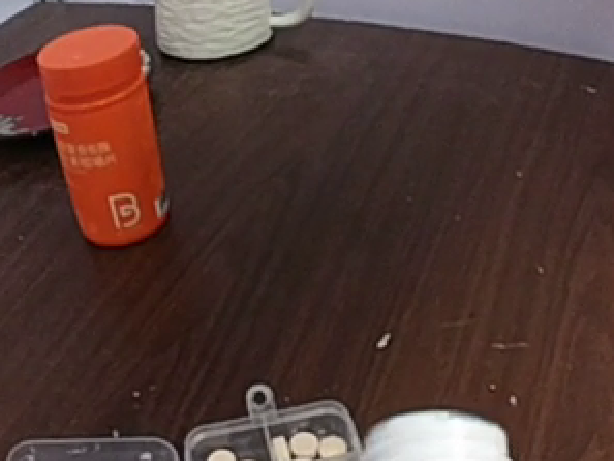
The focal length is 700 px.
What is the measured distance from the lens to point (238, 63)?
55.5 cm

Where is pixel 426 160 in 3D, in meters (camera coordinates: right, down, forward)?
(0.074, -0.044, 0.426)

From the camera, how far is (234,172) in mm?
424

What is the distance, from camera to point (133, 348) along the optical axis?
31.4 centimetres

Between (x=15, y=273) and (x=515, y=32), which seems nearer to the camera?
(x=15, y=273)

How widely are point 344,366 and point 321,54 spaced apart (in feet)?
1.080

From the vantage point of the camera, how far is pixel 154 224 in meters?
0.375

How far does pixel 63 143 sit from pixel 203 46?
0.237 m

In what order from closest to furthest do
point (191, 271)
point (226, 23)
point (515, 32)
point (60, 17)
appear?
point (191, 271)
point (226, 23)
point (515, 32)
point (60, 17)

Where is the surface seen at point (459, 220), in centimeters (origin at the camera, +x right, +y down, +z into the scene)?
(8.4, -0.6, 37.5)

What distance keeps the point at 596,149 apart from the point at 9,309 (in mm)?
368

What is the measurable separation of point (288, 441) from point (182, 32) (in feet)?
1.245

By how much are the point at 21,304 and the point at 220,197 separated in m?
0.129

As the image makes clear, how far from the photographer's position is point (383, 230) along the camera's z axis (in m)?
0.372

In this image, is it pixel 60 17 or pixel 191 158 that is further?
pixel 60 17

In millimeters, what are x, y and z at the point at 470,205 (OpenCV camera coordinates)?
(92, -14, 385)

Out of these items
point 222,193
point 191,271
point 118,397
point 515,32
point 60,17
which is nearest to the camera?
point 118,397

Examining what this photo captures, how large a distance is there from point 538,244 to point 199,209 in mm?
190

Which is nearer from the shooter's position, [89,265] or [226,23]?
[89,265]

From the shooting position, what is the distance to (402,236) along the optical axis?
36.6cm

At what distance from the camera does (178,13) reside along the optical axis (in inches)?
21.23

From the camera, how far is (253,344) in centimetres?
31.3

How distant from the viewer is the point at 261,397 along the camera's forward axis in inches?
11.33
